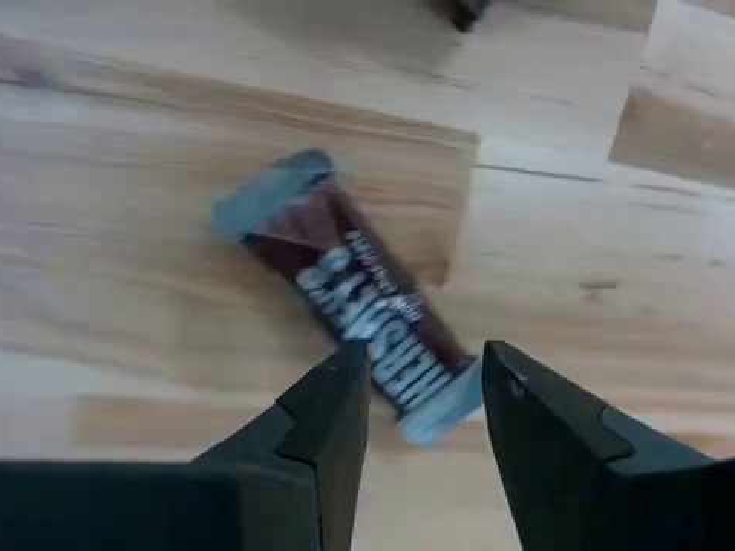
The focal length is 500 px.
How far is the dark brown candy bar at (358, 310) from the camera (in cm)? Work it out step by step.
Physical span ≈ 8.5 cm
Edge pixels: (259, 174), (444, 429)
Span in the image = √((444 - 259)² + (429 - 174)²) = 315 px
Distance from the camera = focal length · physical span / span in the image = 500 · 8.5 / 315 = 13.5 cm
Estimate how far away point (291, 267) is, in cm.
12.2
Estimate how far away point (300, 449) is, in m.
0.061
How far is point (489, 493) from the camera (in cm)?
17.5
